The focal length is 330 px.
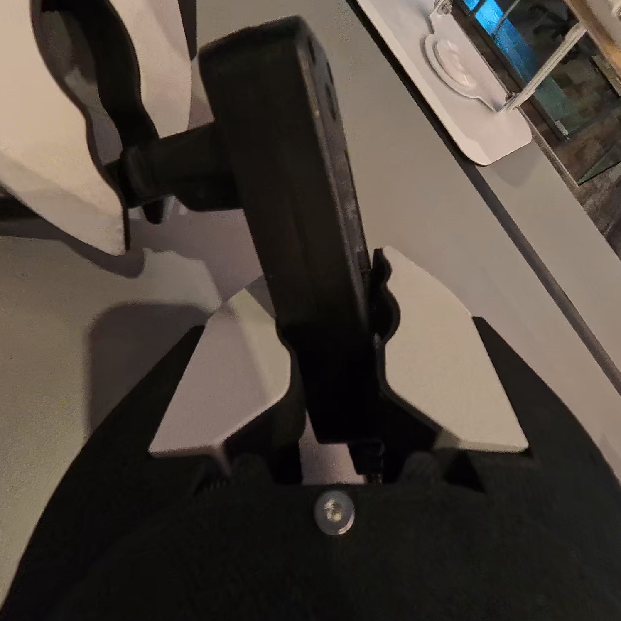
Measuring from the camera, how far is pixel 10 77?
73mm

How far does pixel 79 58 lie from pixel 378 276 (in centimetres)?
12.6

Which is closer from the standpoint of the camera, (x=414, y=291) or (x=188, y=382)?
(x=188, y=382)

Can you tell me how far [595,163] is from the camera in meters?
2.327

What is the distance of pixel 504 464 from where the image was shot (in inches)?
2.39

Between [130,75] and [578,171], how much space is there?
3.000 m

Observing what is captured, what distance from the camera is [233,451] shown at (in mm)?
69

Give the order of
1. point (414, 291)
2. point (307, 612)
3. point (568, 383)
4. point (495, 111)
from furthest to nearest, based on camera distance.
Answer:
point (495, 111) > point (568, 383) > point (414, 291) > point (307, 612)

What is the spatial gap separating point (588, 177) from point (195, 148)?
2965 mm

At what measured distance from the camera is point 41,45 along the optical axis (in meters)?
0.075

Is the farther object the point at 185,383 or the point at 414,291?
the point at 414,291

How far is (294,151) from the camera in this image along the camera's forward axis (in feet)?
0.233

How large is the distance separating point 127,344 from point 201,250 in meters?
0.055

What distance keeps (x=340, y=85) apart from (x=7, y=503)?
0.303m

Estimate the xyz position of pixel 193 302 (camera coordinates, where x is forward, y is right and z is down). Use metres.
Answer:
(0.165, -0.055, -0.006)

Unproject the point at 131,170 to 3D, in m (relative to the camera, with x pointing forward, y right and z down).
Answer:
(0.099, -0.052, -0.042)

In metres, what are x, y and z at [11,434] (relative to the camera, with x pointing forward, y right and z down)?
(0.130, -0.102, 0.041)

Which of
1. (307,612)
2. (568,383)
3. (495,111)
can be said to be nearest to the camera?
(307,612)

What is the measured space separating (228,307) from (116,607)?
67 millimetres

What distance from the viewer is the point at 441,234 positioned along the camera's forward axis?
0.252 metres

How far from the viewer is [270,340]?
0.296 feet

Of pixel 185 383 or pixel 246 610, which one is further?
pixel 185 383

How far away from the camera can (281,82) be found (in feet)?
0.216
